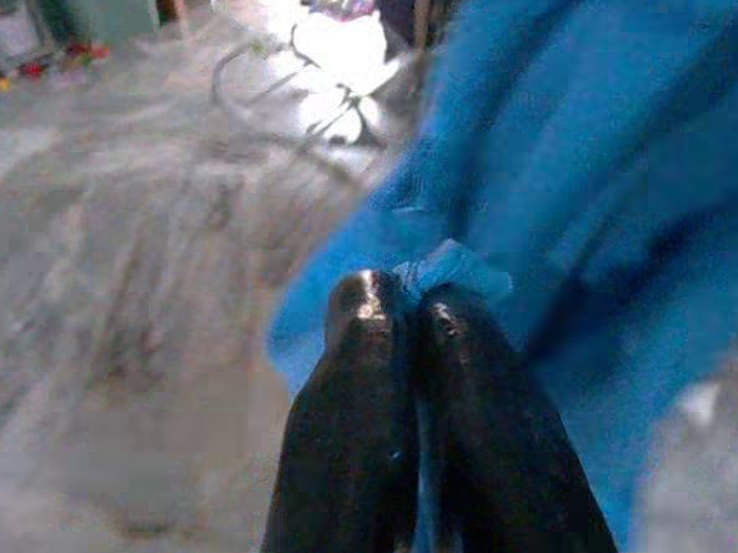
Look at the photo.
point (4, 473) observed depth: 83 cm
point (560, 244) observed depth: 11 cm
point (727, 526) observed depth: 78 cm
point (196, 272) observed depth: 112 cm
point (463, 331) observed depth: 7 cm
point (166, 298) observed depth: 107 cm
